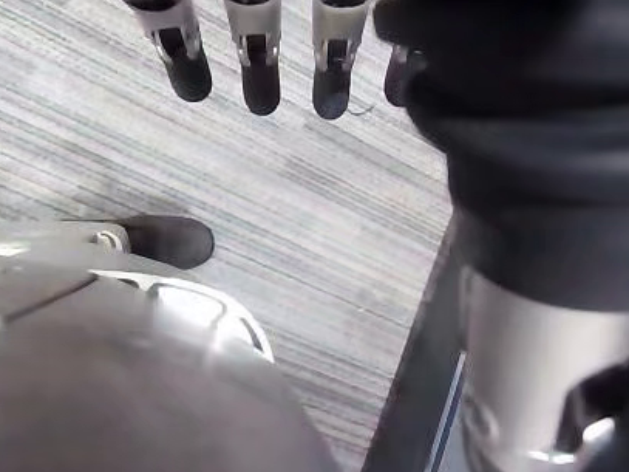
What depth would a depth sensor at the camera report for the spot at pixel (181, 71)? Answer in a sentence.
Judging by eye, the spot at pixel (181, 71) is 0.163 m from the camera.
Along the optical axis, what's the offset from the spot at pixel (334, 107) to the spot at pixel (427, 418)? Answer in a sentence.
Compared with the spot at pixel (334, 107), the spot at pixel (427, 418) is farther from the lens by 0.363 m.
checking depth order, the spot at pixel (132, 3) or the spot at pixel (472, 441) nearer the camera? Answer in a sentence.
Of the spot at pixel (472, 441) and the spot at pixel (132, 3), the one nearer the lens is the spot at pixel (472, 441).
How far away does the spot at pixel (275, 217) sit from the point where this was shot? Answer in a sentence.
Relative to the camera, the spot at pixel (275, 217) sits at a depth of 0.600 m.
